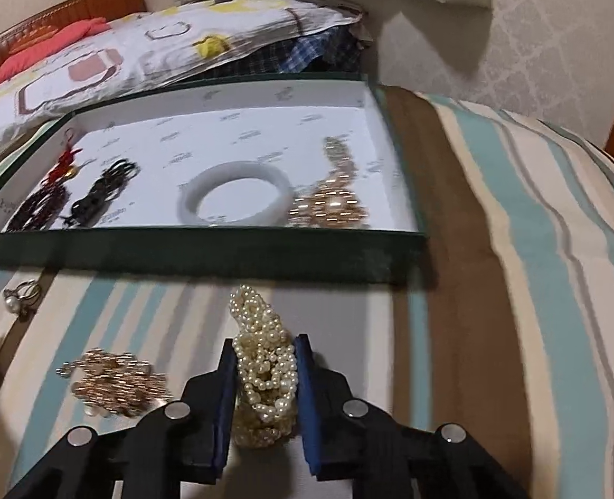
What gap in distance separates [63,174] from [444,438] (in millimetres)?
327

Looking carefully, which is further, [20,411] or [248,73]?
[248,73]

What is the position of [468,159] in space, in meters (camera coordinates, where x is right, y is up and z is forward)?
(0.131, 0.072, 0.230)

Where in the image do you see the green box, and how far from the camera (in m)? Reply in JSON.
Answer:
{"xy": [190, 253], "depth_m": 0.143}

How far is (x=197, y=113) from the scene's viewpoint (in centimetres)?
29.6

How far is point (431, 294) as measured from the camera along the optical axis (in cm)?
14.9

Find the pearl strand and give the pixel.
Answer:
(266, 372)

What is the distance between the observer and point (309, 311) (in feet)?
0.474

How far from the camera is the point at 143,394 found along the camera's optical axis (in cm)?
11.3

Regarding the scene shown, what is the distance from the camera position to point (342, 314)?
0.143m

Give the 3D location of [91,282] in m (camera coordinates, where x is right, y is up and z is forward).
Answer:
(-0.123, -0.017, 0.155)

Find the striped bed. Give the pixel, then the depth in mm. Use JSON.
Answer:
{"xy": [538, 277], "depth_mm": 153}

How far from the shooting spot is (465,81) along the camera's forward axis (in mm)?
671

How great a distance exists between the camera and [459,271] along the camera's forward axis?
157 millimetres

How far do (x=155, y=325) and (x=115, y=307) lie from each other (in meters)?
0.028

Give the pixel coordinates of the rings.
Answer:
(24,298)

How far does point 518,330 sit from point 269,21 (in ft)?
2.684

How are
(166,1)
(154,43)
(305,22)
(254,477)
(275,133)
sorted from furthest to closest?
(166,1) → (305,22) → (154,43) → (275,133) → (254,477)

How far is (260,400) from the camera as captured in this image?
10.0 cm

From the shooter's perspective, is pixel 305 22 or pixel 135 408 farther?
pixel 305 22

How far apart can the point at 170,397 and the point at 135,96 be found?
30.6 centimetres
